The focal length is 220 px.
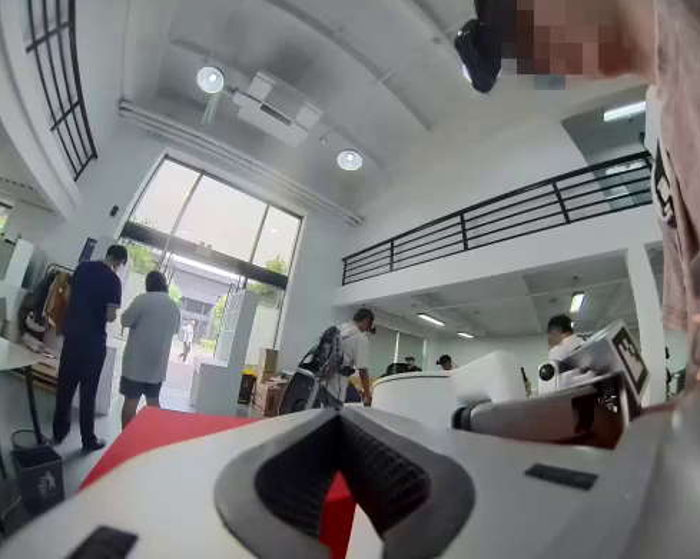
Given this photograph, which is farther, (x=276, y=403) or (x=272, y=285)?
(x=272, y=285)

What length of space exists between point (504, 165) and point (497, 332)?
456.0cm

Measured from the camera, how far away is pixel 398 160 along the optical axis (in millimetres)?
4501

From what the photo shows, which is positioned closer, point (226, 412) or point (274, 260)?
point (226, 412)

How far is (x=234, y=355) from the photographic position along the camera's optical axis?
7.588 ft

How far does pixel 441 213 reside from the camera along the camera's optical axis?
346.7 centimetres

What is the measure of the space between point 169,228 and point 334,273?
3.397 m

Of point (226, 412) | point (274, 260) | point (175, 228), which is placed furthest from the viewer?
point (274, 260)

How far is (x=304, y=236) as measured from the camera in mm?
4508

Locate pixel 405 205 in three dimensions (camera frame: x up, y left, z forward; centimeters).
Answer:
(147.3, -110.5, 417.4)

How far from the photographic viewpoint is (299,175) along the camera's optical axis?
439.0 cm

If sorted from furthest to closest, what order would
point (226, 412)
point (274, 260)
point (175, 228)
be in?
point (274, 260), point (175, 228), point (226, 412)

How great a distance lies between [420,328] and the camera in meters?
6.396

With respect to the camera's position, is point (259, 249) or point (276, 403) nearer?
point (276, 403)

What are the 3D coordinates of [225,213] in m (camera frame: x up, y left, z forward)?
(1.323, 2.363, 3.714)

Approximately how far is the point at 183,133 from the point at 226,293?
300.6 centimetres

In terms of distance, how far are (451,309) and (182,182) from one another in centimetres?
600.4

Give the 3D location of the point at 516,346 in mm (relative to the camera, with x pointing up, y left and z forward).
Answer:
(-1716, -4575, 5007)

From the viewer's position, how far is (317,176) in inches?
185.37

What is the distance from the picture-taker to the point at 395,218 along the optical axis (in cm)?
426.6

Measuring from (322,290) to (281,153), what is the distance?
121.05 inches

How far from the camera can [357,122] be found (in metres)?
3.685

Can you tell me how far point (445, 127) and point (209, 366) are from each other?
215.33 inches
